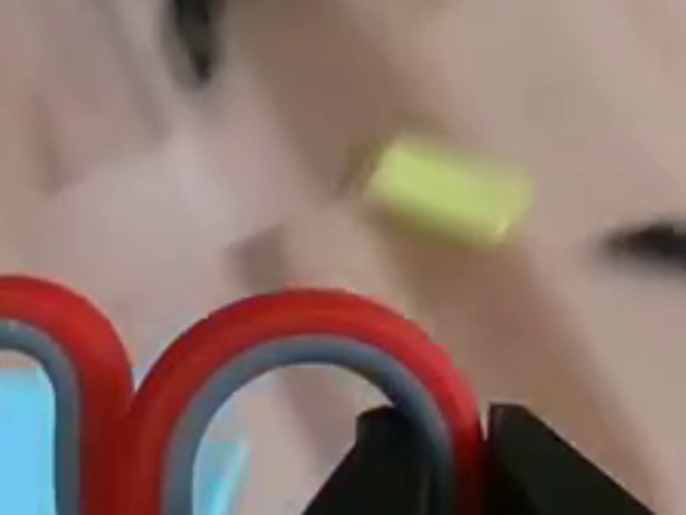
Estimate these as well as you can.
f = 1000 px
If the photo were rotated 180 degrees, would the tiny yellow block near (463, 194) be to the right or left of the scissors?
Left
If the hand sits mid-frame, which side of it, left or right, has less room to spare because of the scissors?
Left
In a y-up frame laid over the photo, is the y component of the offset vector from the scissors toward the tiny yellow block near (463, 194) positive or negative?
Positive
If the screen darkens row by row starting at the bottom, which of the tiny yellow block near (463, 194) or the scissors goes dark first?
The scissors
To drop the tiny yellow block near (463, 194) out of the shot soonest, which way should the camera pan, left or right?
Left
